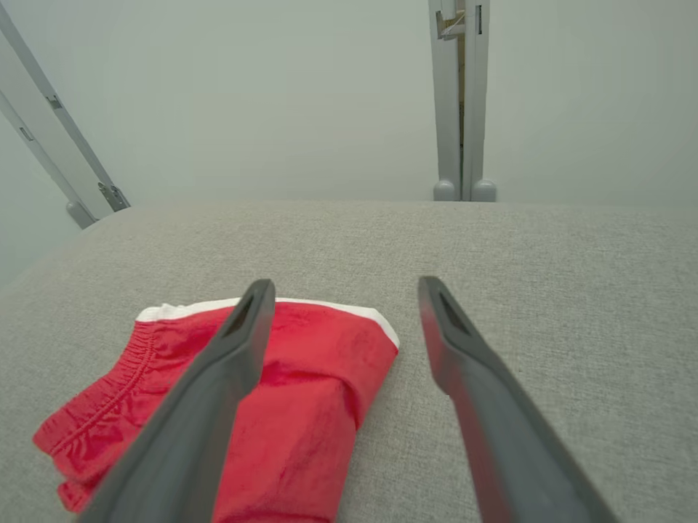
Which one is deeper in the image, the spot at (375, 367) or the spot at (309, 433)? Format: JSON Answer: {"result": "spot at (375, 367)"}
What's the 3D distance the spot at (323, 181) to the spot at (185, 426) in centimetres? Format: JSON Answer: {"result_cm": 73.0}
ok so the spot at (341, 261) and the spot at (185, 426), which one is further away from the camera in this shot
Format: JSON Answer: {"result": "spot at (341, 261)"}
Who's closer to the camera, the spot at (323, 181) or the spot at (346, 383)? Format: JSON Answer: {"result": "spot at (346, 383)"}
Kindly provide the distance between the spot at (346, 383) and the spot at (25, 40). Use centimetres. Format: JSON Answer: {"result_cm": 119.4}
